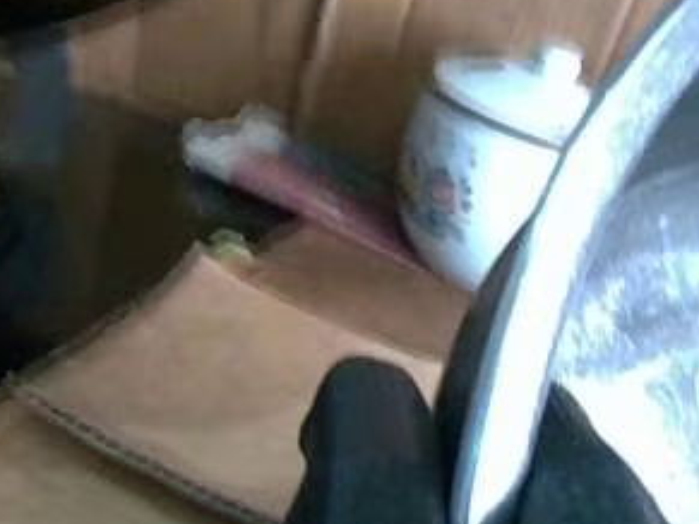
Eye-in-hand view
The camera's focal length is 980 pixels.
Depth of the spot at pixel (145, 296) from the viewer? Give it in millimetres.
369 millimeters

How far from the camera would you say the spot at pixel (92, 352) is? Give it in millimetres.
302 millimeters

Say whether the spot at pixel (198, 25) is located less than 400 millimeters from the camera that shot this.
no

